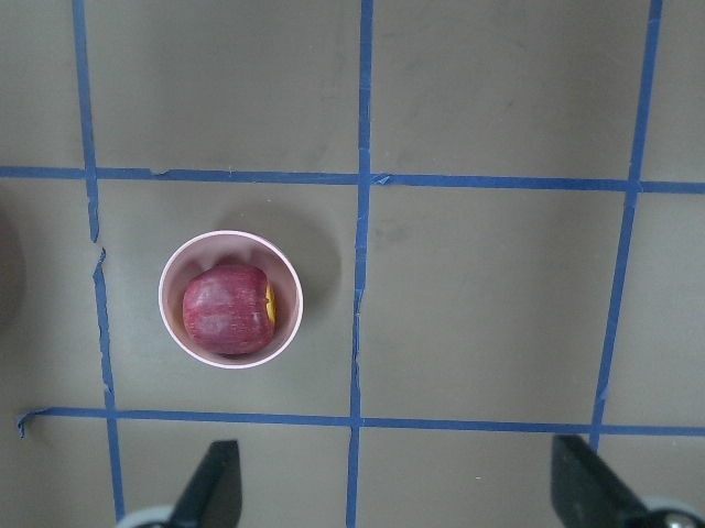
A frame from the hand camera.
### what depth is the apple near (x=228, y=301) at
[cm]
Approximately 40.2 centimeters.

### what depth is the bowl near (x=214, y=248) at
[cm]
Approximately 44.8 centimeters.

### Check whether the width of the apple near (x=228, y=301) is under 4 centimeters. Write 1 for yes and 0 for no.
0

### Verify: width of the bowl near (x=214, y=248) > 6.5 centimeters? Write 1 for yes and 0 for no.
1

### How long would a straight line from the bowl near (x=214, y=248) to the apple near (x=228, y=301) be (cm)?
Around 6.8 centimeters.

